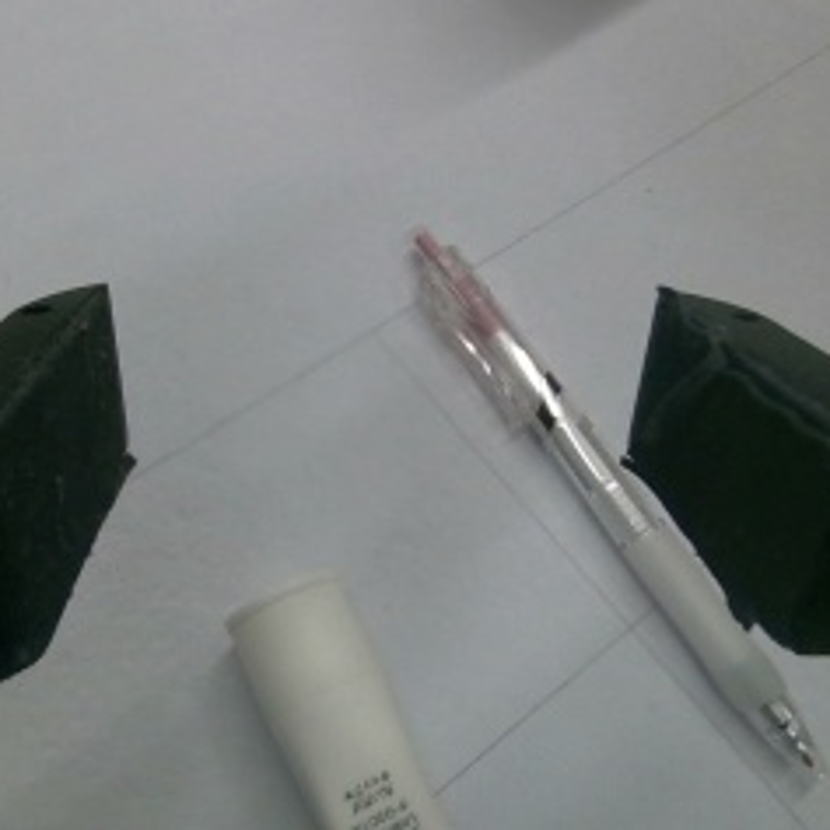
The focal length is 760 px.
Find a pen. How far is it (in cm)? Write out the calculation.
Pixel: (632, 513)
Endpoints: (414, 240), (821, 767)
Size in the image = √((821 − 414)² + (767 − 240)²) = 666 px
Real size ≈ 14.9 cm
Depth = focal length × real size ÷ size in the image = 760 × 14.9 ÷ 666 = 17.0 cm
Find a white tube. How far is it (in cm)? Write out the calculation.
Pixel: (309, 667)
Endpoints: (280, 746), (389, 699)
Size in the image = √((389 − 280)² + (746 − 699)²) = 119 px
Real size ≈ 2.1 cm
Depth = focal length × real size ÷ size in the image = 760 × 2.1 ÷ 119 = 13.4 cm
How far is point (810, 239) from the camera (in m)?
0.21
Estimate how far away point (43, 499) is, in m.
0.09
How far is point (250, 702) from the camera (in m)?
0.15
